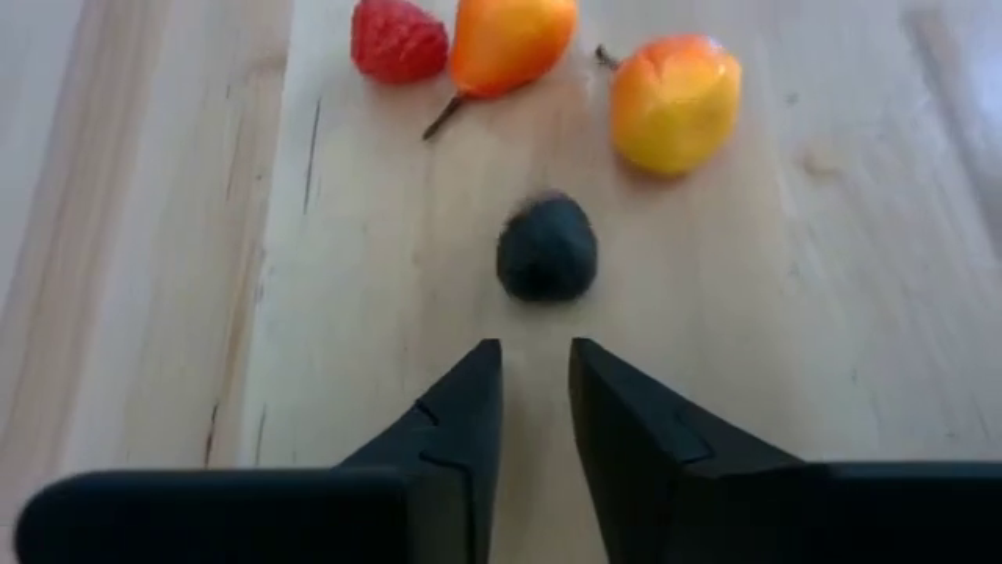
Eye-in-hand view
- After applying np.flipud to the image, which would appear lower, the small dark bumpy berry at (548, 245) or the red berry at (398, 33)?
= the red berry
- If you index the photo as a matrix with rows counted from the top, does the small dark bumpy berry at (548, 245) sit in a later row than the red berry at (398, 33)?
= yes
